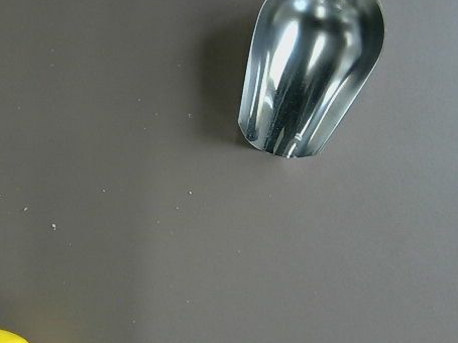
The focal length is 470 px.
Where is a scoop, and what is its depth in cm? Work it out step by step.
Location: (317, 39)
Endpoints: (264, 2), (383, 27)
Span in pixels = sqrt((383 - 264)^2 + (27 - 2)^2) = 122 px
Real span: about 9.3 cm
Depth = focal length * real span / span in pixels = 470 * 9.3 / 122 = 35.8 cm
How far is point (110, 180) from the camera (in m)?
0.38
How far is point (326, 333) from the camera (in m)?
0.38
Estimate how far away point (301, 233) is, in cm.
38.5
